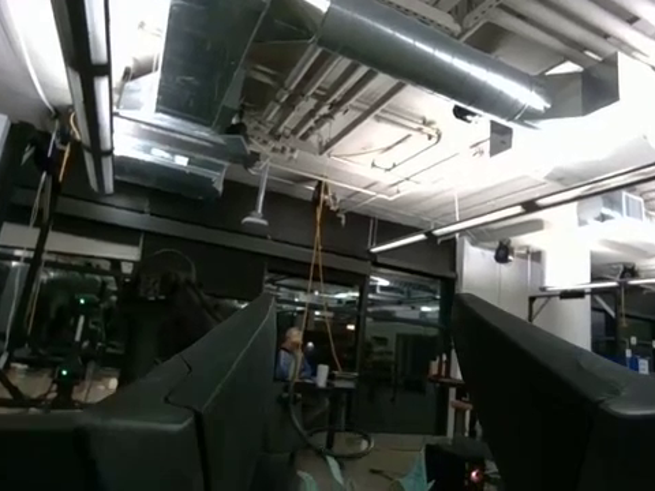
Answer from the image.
Measured from the camera, pixel x=403, y=340 is 16.7 ft away.
Going straight from pixel x=459, y=412 to pixel x=89, y=183 covers 14.0 ft.
The distance between the lens and pixel x=89, y=183 is 14.7 ft.
Comparing how far pixel x=100, y=68 and pixel x=524, y=379 are from the camera, the farther is pixel x=100, y=68.
